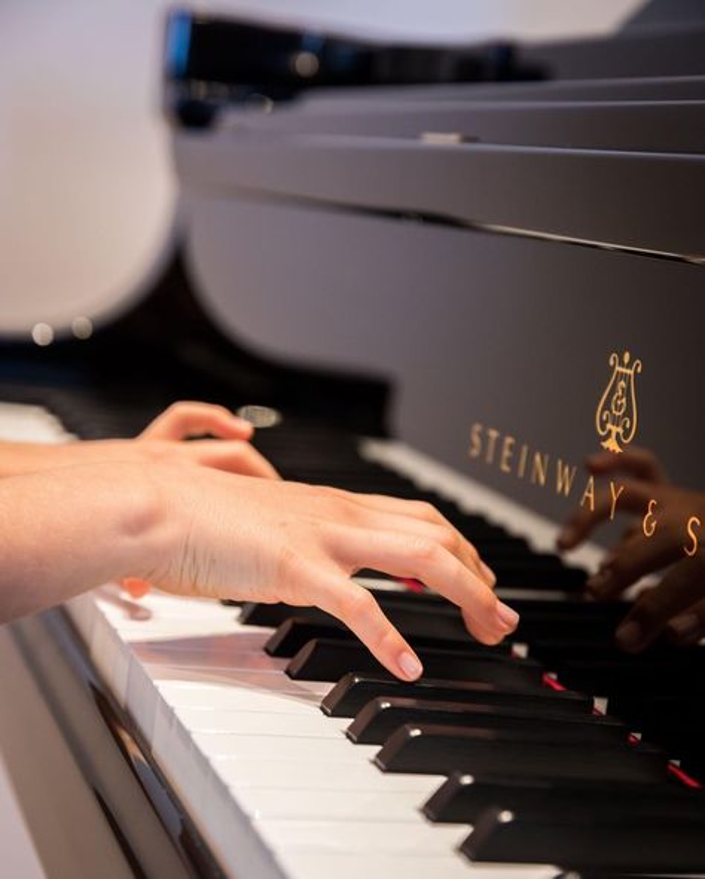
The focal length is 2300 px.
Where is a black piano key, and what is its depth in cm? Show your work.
Pixel: (515, 754)
Opposite edges: (381, 748), (664, 763)
Size in the image = √((664 − 381)² + (763 − 748)²) = 283 px
Real size ≈ 8.3 cm
Depth = focal length × real size ÷ size in the image = 2300 × 8.3 ÷ 283 = 67.5 cm
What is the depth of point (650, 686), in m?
0.741
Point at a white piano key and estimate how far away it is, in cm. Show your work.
Pixel: (319, 777)
Opposite edges: (211, 765), (440, 783)
Size in the image = √((440 − 211)² + (783 − 765)²) = 230 px
Real size ≈ 6.5 cm
Depth = focal length × real size ÷ size in the image = 2300 × 6.5 ÷ 230 = 65.0 cm
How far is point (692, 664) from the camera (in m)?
0.725
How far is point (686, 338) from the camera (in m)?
0.737
